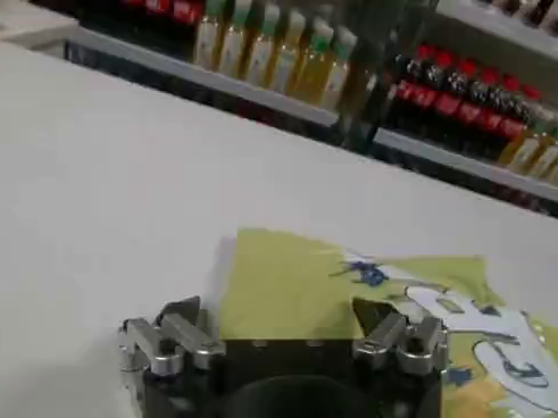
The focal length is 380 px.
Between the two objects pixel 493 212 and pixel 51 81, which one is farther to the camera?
pixel 493 212

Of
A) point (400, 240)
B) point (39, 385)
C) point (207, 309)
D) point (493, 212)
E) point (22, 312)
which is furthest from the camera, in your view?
point (493, 212)

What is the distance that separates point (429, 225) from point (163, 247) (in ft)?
1.08

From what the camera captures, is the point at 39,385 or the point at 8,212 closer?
the point at 39,385

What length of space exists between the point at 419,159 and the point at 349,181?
3.067ft

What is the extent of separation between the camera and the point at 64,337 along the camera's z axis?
0.18 m

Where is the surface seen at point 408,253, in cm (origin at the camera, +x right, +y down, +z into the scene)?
(12.9, 4.5, 38.4)

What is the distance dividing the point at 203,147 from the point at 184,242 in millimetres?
177

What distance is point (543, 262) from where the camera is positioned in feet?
1.61

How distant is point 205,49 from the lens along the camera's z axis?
0.97 m

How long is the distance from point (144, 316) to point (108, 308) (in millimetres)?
20

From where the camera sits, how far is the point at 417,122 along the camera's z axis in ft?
3.65

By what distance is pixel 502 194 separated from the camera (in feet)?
4.54

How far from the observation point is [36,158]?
295mm

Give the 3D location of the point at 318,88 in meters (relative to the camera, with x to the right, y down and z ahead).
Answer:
(0.108, -0.333, 1.046)

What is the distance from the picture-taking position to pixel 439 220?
1.594ft

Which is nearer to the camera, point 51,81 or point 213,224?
point 213,224

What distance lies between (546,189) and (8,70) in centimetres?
137.5

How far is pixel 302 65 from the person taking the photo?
102.1cm

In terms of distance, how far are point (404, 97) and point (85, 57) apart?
3.123 feet

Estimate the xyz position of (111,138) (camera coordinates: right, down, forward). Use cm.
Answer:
(-16.9, -7.1, 36.8)

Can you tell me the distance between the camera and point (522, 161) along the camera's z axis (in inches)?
46.32

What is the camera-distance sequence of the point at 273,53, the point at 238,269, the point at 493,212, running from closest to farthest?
the point at 238,269, the point at 493,212, the point at 273,53
